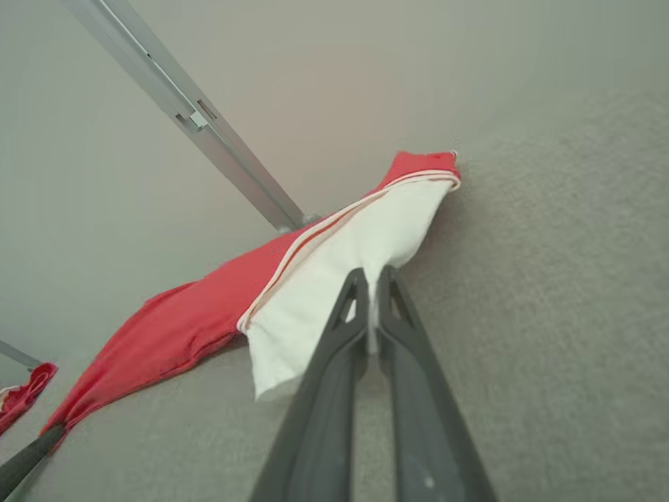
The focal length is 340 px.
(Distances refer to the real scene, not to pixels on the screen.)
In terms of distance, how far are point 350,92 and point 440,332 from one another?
467 mm

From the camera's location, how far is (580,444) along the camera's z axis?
10.5 centimetres

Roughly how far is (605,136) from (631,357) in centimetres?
14.9

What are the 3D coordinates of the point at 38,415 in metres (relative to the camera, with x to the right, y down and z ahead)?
(-0.337, 0.187, 0.398)

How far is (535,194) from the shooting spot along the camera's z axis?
0.193 meters

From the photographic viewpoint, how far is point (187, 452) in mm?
204

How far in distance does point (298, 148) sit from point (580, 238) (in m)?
0.510

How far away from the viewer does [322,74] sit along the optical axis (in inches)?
20.39

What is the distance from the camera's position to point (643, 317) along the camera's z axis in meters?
0.118

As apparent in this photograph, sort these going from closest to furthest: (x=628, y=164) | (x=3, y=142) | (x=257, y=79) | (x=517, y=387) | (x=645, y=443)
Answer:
(x=645, y=443)
(x=517, y=387)
(x=628, y=164)
(x=257, y=79)
(x=3, y=142)

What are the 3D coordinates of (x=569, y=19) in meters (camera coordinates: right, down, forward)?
(0.323, -0.321, 0.438)

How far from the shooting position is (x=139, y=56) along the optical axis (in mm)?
524

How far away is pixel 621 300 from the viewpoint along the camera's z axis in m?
0.126

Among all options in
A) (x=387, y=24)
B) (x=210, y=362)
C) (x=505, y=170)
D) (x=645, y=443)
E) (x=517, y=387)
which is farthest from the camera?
(x=387, y=24)

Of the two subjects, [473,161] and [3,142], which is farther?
[3,142]

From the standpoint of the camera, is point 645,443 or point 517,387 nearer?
point 645,443

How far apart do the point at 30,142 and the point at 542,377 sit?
83.5cm

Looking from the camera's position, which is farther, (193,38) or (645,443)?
(193,38)

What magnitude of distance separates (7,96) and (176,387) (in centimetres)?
63.5

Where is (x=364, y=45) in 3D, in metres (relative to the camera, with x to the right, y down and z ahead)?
(0.042, -0.295, 0.488)

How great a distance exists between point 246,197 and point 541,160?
1.822 feet

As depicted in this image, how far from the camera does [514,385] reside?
12.8 centimetres

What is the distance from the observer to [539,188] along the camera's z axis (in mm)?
194
